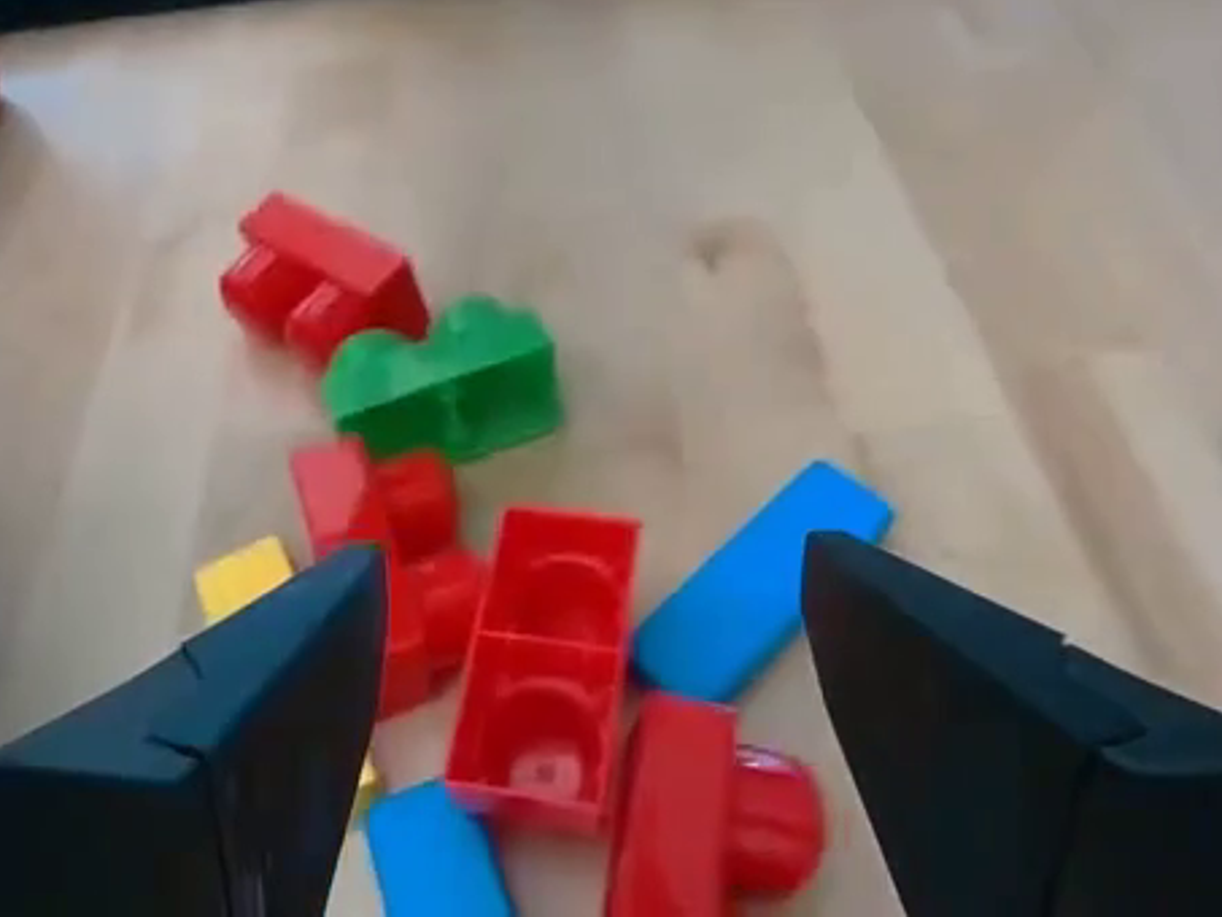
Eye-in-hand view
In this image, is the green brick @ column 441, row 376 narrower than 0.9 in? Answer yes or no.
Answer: no
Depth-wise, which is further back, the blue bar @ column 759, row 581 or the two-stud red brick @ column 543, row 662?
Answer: blue bar
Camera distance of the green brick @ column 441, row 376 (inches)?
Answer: 9.2
